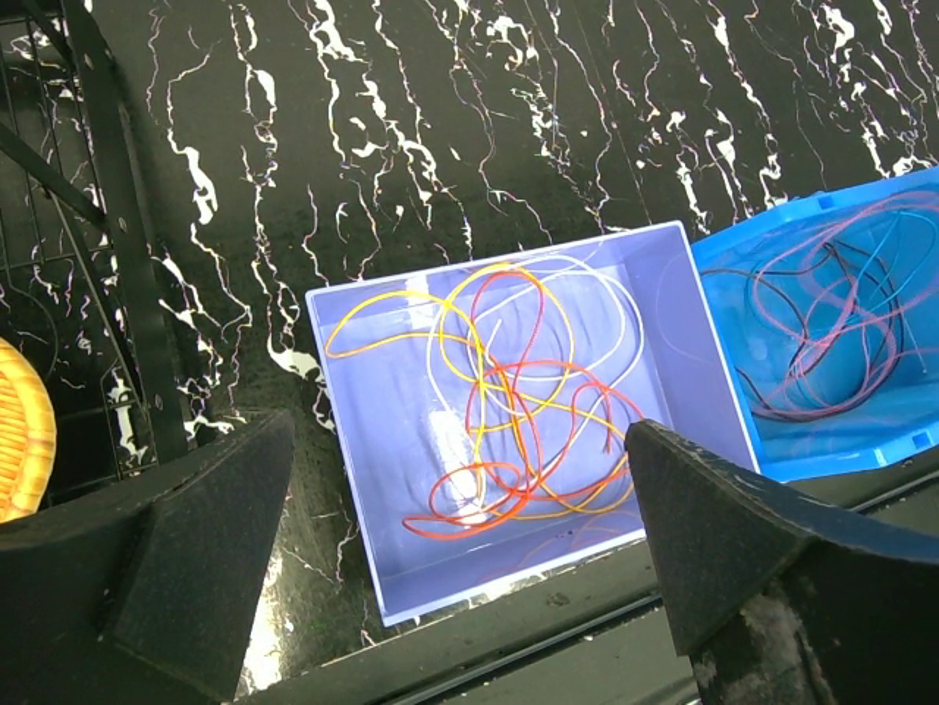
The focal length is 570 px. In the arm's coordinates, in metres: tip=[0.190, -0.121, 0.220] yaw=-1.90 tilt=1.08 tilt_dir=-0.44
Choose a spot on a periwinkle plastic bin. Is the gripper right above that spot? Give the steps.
Periwinkle plastic bin: pixel (399, 436)
Spot straight below the gripper: (394, 457)
Error right in the picture: about 0.003 m
Error up in the picture: about 0.014 m
Picture right, in the arm's axes = (cos(yaw), sin(yaw)) = (cos(-1.90), sin(-1.90)) = (-0.323, -0.946)
Picture up, in the arm's axes = (-sin(yaw), cos(yaw)) = (0.946, -0.323)
Move = error right * picture right + error up * picture up = 0.003 * (-0.323, -0.946) + 0.014 * (0.946, -0.323) = (0.012, -0.007) m
Target = tip + move = (0.190, -0.121) + (0.012, -0.007) = (0.202, -0.128) m
Distance to move = sqrt(0.012^2 + (-0.007)^2) = 0.014 m
Lined up (within 0.02 m)? 0.014 < 0.02, so yes
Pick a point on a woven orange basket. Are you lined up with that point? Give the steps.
Woven orange basket: pixel (27, 419)
Spot straight below the gripper: (394, 457)
Error right in the picture: about -0.172 m
Error up in the picture: about 0.012 m
Picture right, in the arm's axes = (cos(yaw), sin(yaw)) = (cos(-1.90), sin(-1.90)) = (-0.323, -0.946)
Picture up, in the arm's axes = (-sin(yaw), cos(yaw)) = (0.946, -0.323)
Move = error right * picture right + error up * picture up = -0.172 * (-0.323, -0.946) + 0.012 * (0.946, -0.323) = (0.067, 0.159) m
Target = tip + move = (0.190, -0.121) + (0.067, 0.159) = (0.257, 0.038) m
Distance to move = sqrt(0.067^2 + 0.159^2) = 0.173 m
Lined up (within 0.02 m)? 0.173 >= 0.02, so no
